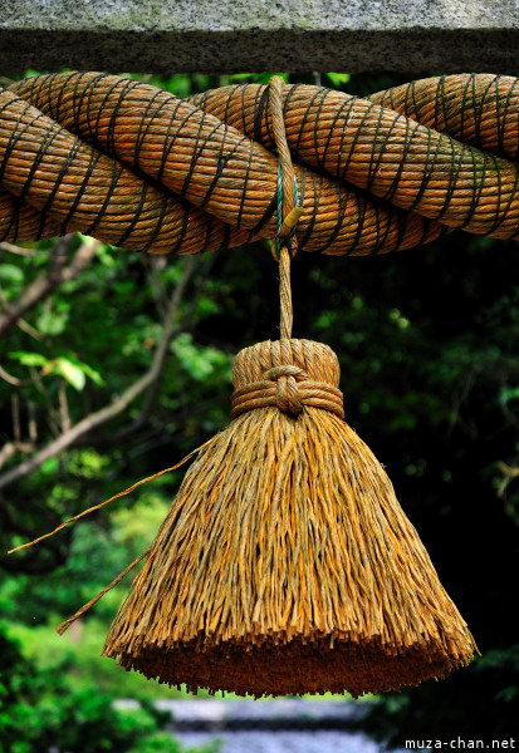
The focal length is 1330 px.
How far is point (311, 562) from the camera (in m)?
1.274
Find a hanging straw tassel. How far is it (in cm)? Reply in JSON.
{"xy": [289, 540], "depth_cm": 129.5}
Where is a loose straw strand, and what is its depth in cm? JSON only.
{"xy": [108, 501], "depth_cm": 145.6}
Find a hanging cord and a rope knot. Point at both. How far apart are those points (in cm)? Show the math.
Hanging cord: at (284, 206), depth: about 145.9 cm
Rope knot: at (287, 378), depth: about 141.1 cm
Gap across the image: about 18.9 cm
Depth gap = 145.9 - 141.1 = 4.8 cm
Straight-line distance = sqrt(gap across the image^2 + depth gap^2) = sqrt(18.9^2 + 4.8^2) = 19.5 cm
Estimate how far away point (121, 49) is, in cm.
160.2
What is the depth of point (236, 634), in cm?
123.5
